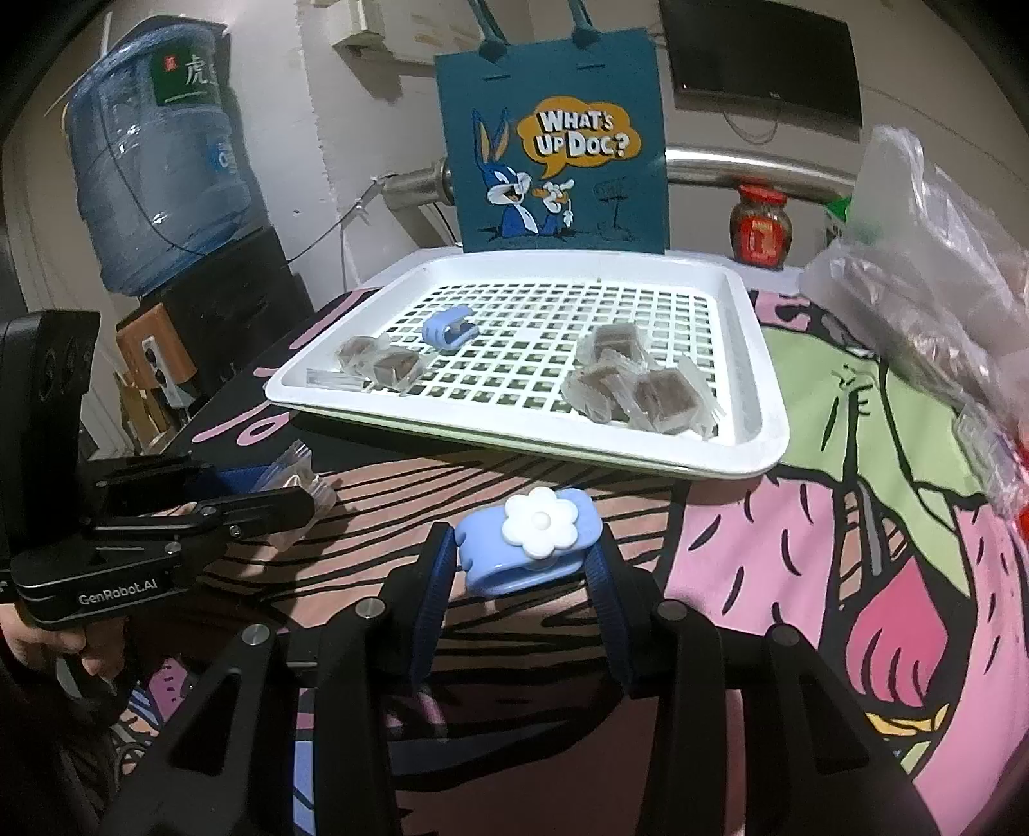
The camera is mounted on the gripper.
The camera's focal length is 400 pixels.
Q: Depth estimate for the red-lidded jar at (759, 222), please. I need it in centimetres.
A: About 35.4 cm.
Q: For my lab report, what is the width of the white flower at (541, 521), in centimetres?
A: About 1.9 cm.
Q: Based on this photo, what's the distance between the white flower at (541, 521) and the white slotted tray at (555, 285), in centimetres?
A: About 28.8 cm.
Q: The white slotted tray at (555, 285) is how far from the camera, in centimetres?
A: About 34.6 cm.
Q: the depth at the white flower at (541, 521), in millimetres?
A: About 106 mm.
